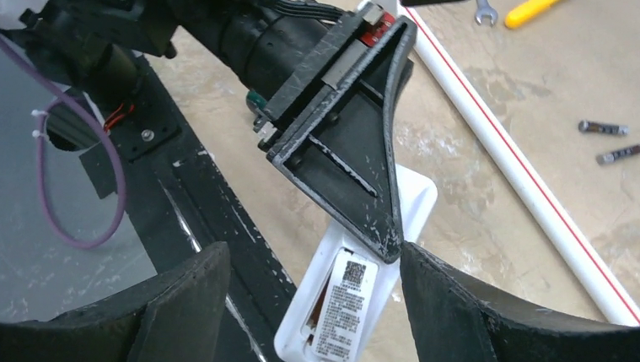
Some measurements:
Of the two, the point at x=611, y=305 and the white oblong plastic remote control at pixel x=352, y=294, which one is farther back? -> point at x=611, y=305
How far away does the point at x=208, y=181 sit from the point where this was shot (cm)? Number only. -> 40.0
